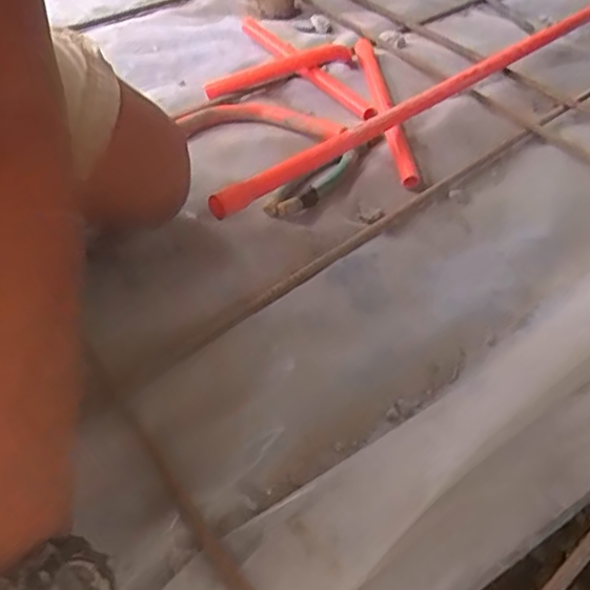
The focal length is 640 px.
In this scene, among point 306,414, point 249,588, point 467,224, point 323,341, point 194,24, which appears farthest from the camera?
point 194,24

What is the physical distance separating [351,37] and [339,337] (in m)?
0.570

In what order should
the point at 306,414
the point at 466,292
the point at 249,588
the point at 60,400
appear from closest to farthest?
the point at 60,400
the point at 249,588
the point at 306,414
the point at 466,292

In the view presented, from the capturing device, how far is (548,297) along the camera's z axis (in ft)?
2.041

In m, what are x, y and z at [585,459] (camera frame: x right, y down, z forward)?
(0.217, 0.122, 0.488)

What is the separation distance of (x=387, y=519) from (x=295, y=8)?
0.895 metres

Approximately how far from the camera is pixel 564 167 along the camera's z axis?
786 millimetres

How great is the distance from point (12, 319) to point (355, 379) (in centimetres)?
32.0

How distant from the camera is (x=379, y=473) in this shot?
43.8 centimetres

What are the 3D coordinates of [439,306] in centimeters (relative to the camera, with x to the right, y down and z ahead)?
(13.4, 1.1, 60.0)

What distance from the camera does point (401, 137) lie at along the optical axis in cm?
74.6

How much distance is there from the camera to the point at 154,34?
3.194ft

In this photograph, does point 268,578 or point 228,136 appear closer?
point 268,578

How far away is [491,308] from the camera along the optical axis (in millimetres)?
609

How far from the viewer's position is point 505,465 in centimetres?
46.3

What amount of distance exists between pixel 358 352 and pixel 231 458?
145 millimetres

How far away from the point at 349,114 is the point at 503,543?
0.548m

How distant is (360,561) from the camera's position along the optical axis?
40.8 cm

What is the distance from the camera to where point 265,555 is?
41.7 centimetres

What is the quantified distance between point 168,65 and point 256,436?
1.958 feet

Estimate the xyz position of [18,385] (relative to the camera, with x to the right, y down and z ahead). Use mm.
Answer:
(-116, 38, 270)

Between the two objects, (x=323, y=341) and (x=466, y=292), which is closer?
(x=323, y=341)
